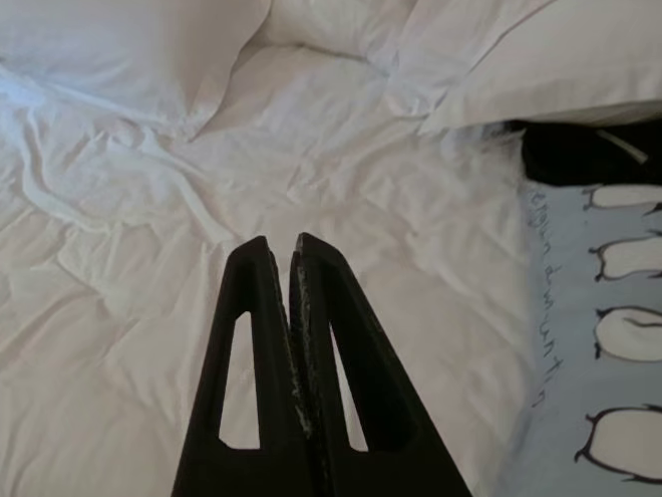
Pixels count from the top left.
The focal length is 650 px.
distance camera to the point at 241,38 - 120.6 cm
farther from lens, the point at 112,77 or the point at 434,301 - the point at 112,77
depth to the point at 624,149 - 96.0 cm
